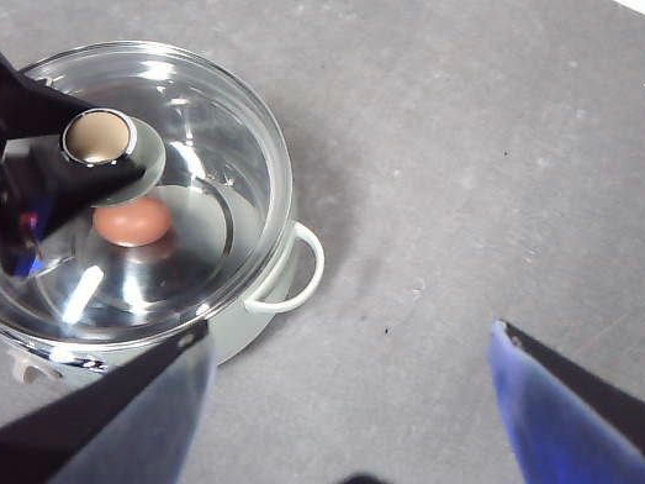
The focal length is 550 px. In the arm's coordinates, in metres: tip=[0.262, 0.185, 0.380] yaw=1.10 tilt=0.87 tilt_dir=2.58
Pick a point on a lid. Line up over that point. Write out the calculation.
Lid: at (211, 140)
Where the gripper would land: (296, 469)
Error right in the picture ≈ -0.091 m
Error up in the picture ≈ 0.248 m
Picture right, in the arm's axes = (cos(yaw), sin(yaw)) = (cos(1.10), sin(1.10)) = (0.454, 0.891)
Picture up, in the arm's axes = (-sin(yaw), cos(yaw)) = (-0.891, 0.454)
Move = error right × picture right + error up × picture up = -0.091 × (0.454, 0.891) + 0.248 × (-0.891, 0.454) = (-0.262, 0.032) m
New position = tip + move = (0.262, 0.185) + (-0.262, 0.032) = (0.000, 0.217) m
Distance to move = √((-0.262)² + 0.032²) = 0.264 m
Already lined up (within 0.02 m)? 0.264 ≥ 0.02, so no
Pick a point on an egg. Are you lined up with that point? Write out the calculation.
Egg: at (139, 221)
Where the gripper would land: (296, 469)
Error right in the picture ≈ -0.136 m
Error up in the picture ≈ 0.168 m
Picture right, in the arm's axes = (cos(yaw), sin(yaw)) = (cos(1.10), sin(1.10)) = (0.454, 0.891)
Picture up, in the arm's axes = (-sin(yaw), cos(yaw)) = (-0.891, 0.454)
Move = error right × picture right + error up × picture up = -0.136 × (0.454, 0.891) + 0.168 × (-0.891, 0.454) = (-0.211, -0.045) m
New position = tip + move = (0.262, 0.185) + (-0.211, -0.045) = (0.051, 0.140) m
Distance to move = √((-0.211)² + (-0.045)²) = 0.216 m
Lined up (within 0.02 m)? 0.216 ≥ 0.02, so no
